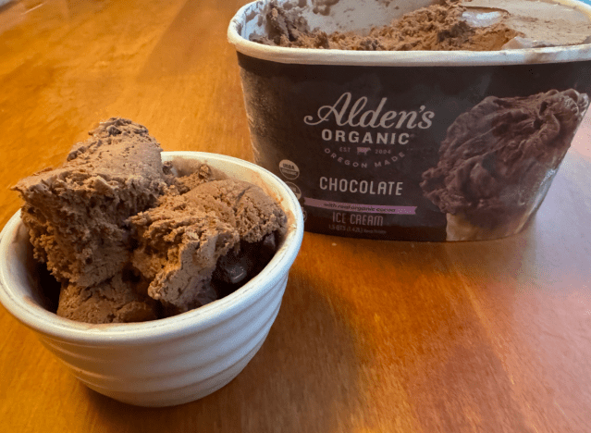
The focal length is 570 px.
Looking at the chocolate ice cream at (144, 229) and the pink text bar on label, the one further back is the pink text bar on label.
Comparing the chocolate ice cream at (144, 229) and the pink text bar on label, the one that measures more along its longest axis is the chocolate ice cream.
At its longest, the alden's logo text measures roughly 57 mm.
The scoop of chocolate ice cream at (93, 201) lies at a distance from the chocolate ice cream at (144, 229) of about 19 mm.
